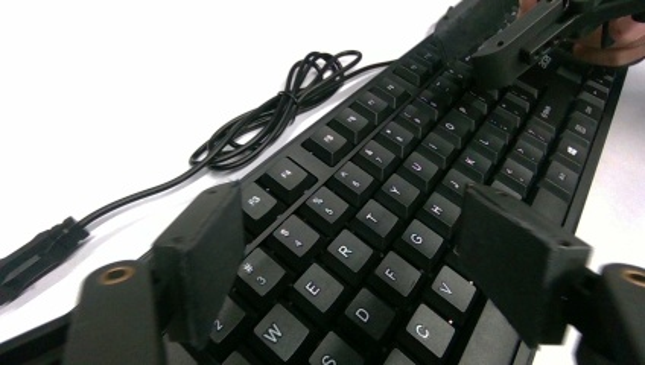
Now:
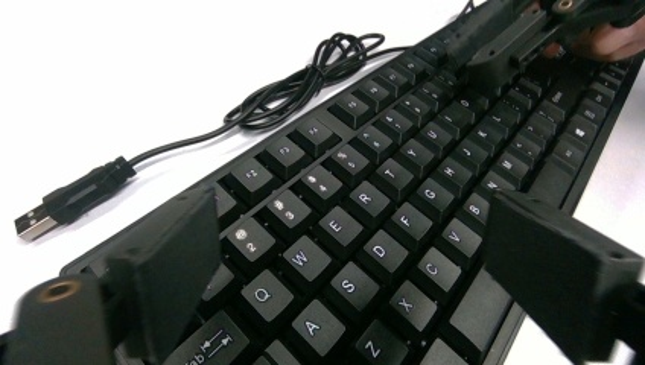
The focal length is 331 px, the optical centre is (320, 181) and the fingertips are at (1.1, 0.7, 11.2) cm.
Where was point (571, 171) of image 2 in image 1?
[565, 196]
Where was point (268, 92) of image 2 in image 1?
[239, 124]
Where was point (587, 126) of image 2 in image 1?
[578, 142]
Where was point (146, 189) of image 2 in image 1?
[103, 249]
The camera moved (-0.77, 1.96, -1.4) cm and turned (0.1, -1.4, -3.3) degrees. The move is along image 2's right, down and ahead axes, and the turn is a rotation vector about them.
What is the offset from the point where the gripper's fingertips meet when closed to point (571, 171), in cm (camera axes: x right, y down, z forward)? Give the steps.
Match in image 1: (565, 196)
Lens distortion: small
With the camera's turn undone = (565, 196) rotated by (-0.1, 1.4, 3.3) degrees = (576, 211)
Parallax in y = 211 - 171 = 40 px
Pixels from centre = 211 - 181 = 30 px
Depth = (focal length * move down - pixels from centre * move ahead) / parallax = (331 * 1.96 - 30 * (-1.4)) / 40 = (648.76 - (-42)) / 40 = 690.76 / 40 = 17.3 cm
Right of the camera: about 13.3 cm
Down from the camera: about -0.6 cm
From the fingertips = (right, down, depth) - fingertips = (13.3, -0.6, 17.3) - (1.1, 0.7, 11.2) = (12.2, -1.3, 6.1) cm
Between the fingers? no
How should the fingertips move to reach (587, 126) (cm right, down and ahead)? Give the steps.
Match in image 1: (578, 142)
Lens distortion: small
With the camera's turn undone = (578, 142) rotated by (-0.1, 1.4, 3.3) degrees = (593, 157)
Parallax in y = 157 - 126 = 31 px
Pixels from centre = 157 - 181 = -24 px
Depth = (focal length * move down - pixels from centre * move ahead) / parallax = (331 * 1.96 - (-24) * (-1.4)) / 31 = (648.76 - 33.6) / 31 = 615.16 / 31 = 19.8 cm
Right of the camera: about 16.2 cm
Down from the camera: about -3.3 cm
From the fingertips = (right, down, depth) - fingertips = (16.2, -3.3, 19.8) - (1.1, 0.7, 11.2) = (15.1, -4.0, 8.6) cm
Between the fingers? no
